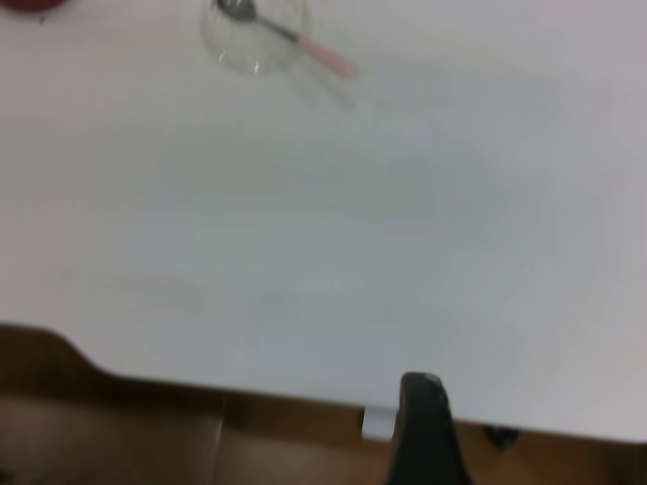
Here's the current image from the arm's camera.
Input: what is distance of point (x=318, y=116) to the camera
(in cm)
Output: About 47.8 centimeters
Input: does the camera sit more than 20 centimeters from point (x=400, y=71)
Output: Yes
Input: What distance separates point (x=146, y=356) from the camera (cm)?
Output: About 42.7 centimeters
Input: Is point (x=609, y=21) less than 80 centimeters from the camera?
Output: Yes
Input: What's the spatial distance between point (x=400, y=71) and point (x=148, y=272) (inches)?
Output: About 9.8 inches
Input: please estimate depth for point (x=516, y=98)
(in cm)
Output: About 48.6 centimeters
